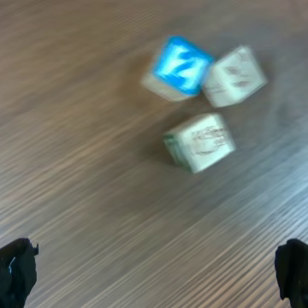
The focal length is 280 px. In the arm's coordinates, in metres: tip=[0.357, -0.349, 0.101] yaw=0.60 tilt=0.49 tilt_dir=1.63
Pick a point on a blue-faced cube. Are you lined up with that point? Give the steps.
Blue-faced cube: pixel (180, 66)
Where the gripper would land: (119, 196)
Error right in the image ≈ 0.033 m
Error up in the image ≈ 0.086 m
Image right, in the arm's axes = (cos(yaw), sin(yaw)) = (cos(0.60), sin(0.60)) = (0.825, 0.565)
Image up, in the arm's axes = (-sin(yaw), cos(yaw)) = (-0.565, 0.825)
Move = error right · image right + error up · image up = 0.033 · (0.825, 0.565) + 0.086 · (-0.565, 0.825) = (-0.021, 0.090) m
Target = tip + move = (0.357, -0.349) + (-0.021, 0.090) = (0.336, -0.259) m
Distance to move = √((-0.021)² + 0.090²) = 0.092 m
Lined up (within 0.02 m)? 0.092 ≥ 0.02, so no
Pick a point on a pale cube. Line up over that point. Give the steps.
Pale cube: pixel (234, 77)
Where the gripper would land: (119, 196)
Error right in the image ≈ 0.072 m
Error up in the image ≈ 0.083 m
Image right, in the arm's axes = (cos(yaw), sin(yaw)) = (cos(0.60), sin(0.60)) = (0.825, 0.565)
Image up, in the arm's axes = (-sin(yaw), cos(yaw)) = (-0.565, 0.825)
Move = error right · image right + error up · image up = 0.072 · (0.825, 0.565) + 0.083 · (-0.565, 0.825) = (0.013, 0.109) m
Target = tip + move = (0.357, -0.349) + (0.013, 0.109) = (0.370, -0.240) m
Distance to move = √(0.013² + 0.109²) = 0.110 m
Lined up before the move (within 0.02 m)? 0.110 ≥ 0.02, so no
